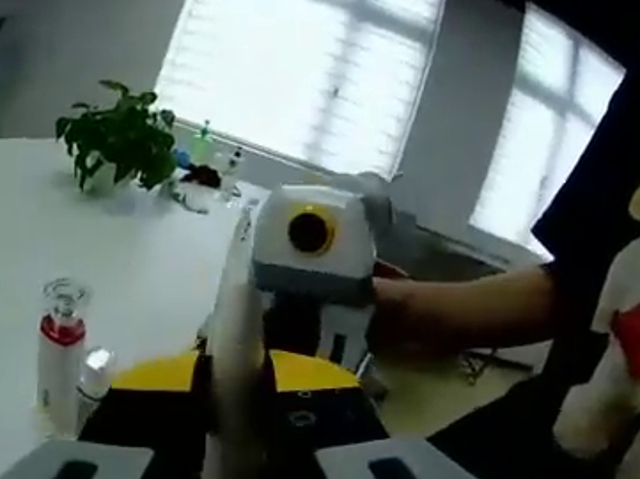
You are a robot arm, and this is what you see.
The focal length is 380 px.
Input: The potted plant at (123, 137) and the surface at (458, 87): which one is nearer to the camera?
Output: the potted plant at (123, 137)
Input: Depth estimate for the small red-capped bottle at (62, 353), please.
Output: about 27 cm
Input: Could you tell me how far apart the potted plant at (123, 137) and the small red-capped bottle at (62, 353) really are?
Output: about 77 cm
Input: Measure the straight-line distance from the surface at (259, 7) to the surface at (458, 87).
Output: about 151 cm
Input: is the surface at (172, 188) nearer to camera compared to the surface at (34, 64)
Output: yes
